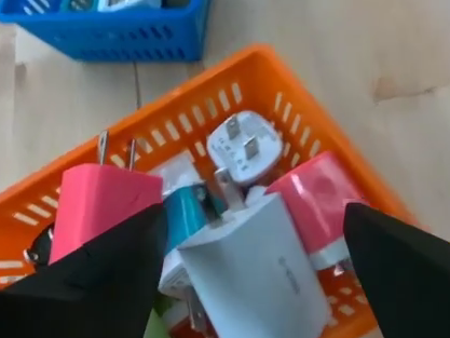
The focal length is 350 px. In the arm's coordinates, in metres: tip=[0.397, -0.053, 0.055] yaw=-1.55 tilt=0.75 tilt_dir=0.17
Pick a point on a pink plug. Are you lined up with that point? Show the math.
Pink plug: pixel (317, 190)
Going straight down, the gripper lands at: (258, 215)
Error right in the image ≈ 0.020 m
Error up in the image ≈ 0.010 m
Image right, in the arm's axes = (cos(yaw), sin(yaw)) = (cos(-1.55), sin(-1.55)) = (0.021, -1.000)
Image up, in the arm's axes = (-sin(yaw), cos(yaw)) = (1.000, 0.021)
Move = error right × image right + error up × image up = 0.020 × (0.021, -1.000) + 0.010 × (1.000, 0.021) = (0.010, -0.020) m
New position = tip + move = (0.397, -0.053) + (0.010, -0.020) = (0.407, -0.073) m
Distance to move = √(0.010² + (-0.020)²) = 0.022 m
Lined up (within 0.02 m)? 0.022 ≥ 0.02, so no
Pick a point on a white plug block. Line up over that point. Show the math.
White plug block: pixel (243, 142)
Going straight down, the gripper lands at: (258, 215)
Error right in the image ≈ -0.007 m
Error up in the image ≈ 0.038 m
Image right, in the arm's axes = (cos(yaw), sin(yaw)) = (cos(-1.55), sin(-1.55)) = (0.021, -1.000)
Image up, in the arm's axes = (-sin(yaw), cos(yaw)) = (1.000, 0.021)
Move = error right × image right + error up × image up = -0.007 × (0.021, -1.000) + 0.038 × (1.000, 0.021) = (0.038, 0.008) m
New position = tip + move = (0.397, -0.053) + (0.038, 0.008) = (0.435, -0.045) m
Distance to move = √(0.038² + 0.008²) = 0.039 m
Lined up already (within 0.02 m)? 0.039 ≥ 0.02, so no
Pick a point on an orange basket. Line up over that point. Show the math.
Orange basket: pixel (250, 82)
Going straight down, the gripper lands at: (258, 215)
Error right in the image ≈ -0.003 m
Error up in the image ≈ 0.065 m
Image right, in the arm's axes = (cos(yaw), sin(yaw)) = (cos(-1.55), sin(-1.55)) = (0.021, -1.000)
Image up, in the arm's axes = (-sin(yaw), cos(yaw)) = (1.000, 0.021)
Move = error right × image right + error up × image up = -0.003 × (0.021, -1.000) + 0.065 × (1.000, 0.021) = (0.065, 0.004) m
New position = tip + move = (0.397, -0.053) + (0.065, 0.004) = (0.462, -0.049) m
Distance to move = √(0.065² + 0.004²) = 0.065 m
Lined up already (within 0.02 m)? 0.065 ≥ 0.02, so no
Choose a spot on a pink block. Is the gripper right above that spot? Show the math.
Pink block: pixel (107, 192)
Going straight down, the gripper lands at: (258, 215)
Error right in the image ≈ -0.050 m
Error up in the image ≈ 0.009 m
Image right, in the arm's axes = (cos(yaw), sin(yaw)) = (cos(-1.55), sin(-1.55)) = (0.021, -1.000)
Image up, in the arm's axes = (-sin(yaw), cos(yaw)) = (1.000, 0.021)
Move = error right × image right + error up × image up = -0.050 × (0.021, -1.000) + 0.009 × (1.000, 0.021) = (0.008, 0.050) m
New position = tip + move = (0.397, -0.053) + (0.008, 0.050) = (0.405, -0.003) m
Distance to move = √(0.008² + 0.050²) = 0.051 m
Lined up (within 0.02 m)? 0.051 ≥ 0.02, so no
